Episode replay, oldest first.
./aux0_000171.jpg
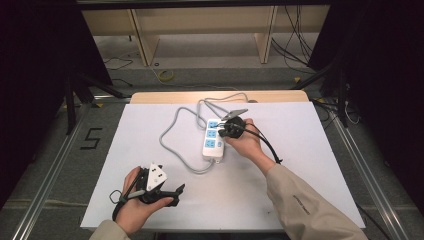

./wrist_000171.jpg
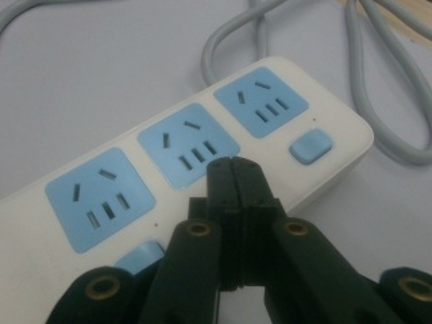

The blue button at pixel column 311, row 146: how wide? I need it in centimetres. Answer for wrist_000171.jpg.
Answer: about 1.2 cm
